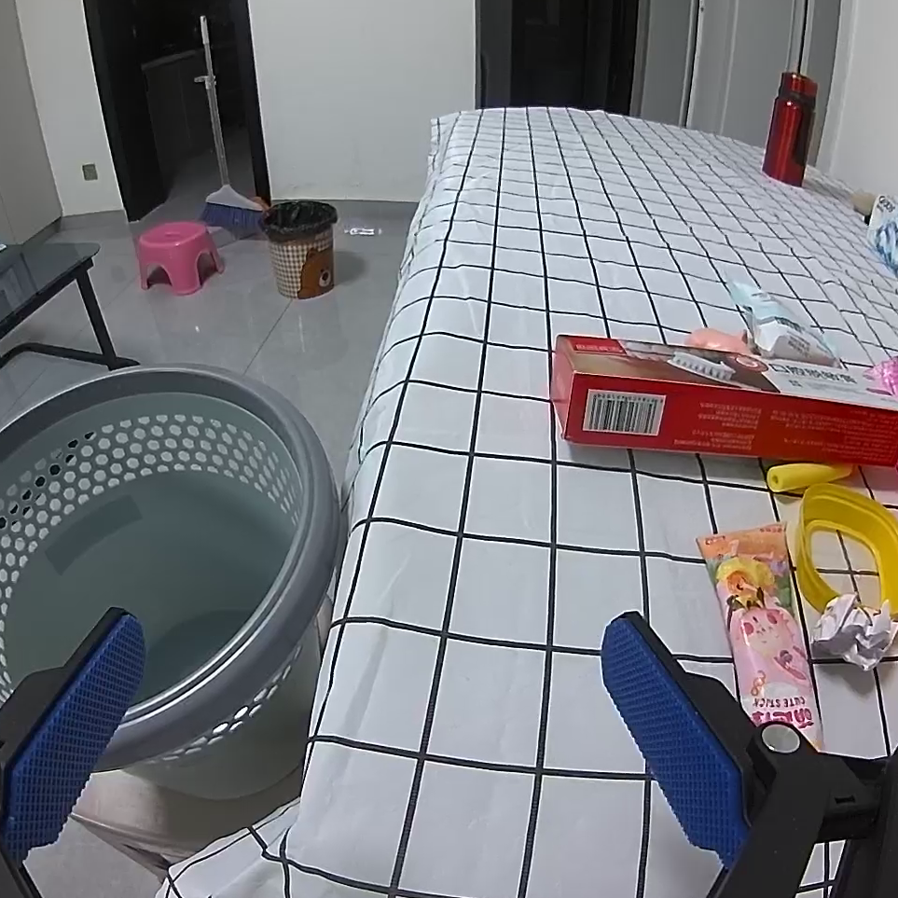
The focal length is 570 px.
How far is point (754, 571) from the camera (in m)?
0.189
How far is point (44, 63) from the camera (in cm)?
197.9
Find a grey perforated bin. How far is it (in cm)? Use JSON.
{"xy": [179, 497], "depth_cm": 43.1}
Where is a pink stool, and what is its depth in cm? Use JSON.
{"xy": [174, 249], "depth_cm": 184.2}
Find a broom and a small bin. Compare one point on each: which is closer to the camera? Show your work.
Broom: pixel (226, 206), depth ~ 208.2 cm
Small bin: pixel (298, 227), depth ~ 170.0 cm
Compare the depths: 170.0 < 208.2
Closer to the camera: small bin
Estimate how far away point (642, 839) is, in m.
0.137
